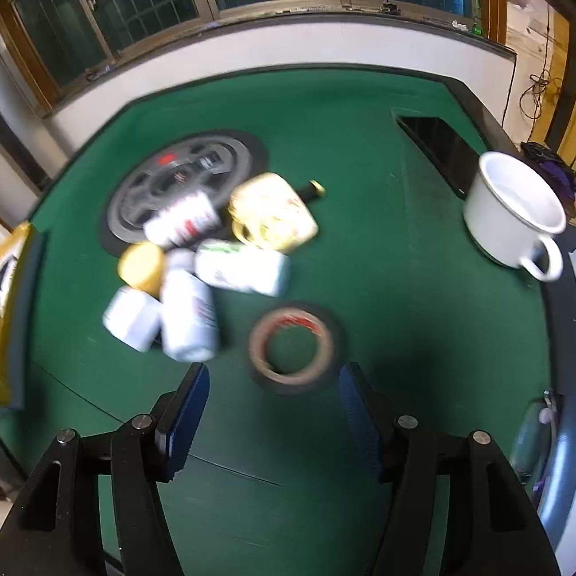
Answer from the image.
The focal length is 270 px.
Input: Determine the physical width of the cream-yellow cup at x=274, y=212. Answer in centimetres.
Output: 5.9 centimetres
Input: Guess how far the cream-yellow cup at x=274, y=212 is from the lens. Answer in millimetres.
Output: 196 millimetres
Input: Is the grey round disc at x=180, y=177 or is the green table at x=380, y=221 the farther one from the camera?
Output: the grey round disc
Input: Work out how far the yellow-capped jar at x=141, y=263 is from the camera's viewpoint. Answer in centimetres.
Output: 19.8 centimetres
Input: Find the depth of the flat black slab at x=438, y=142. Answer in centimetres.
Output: 23.7 centimetres
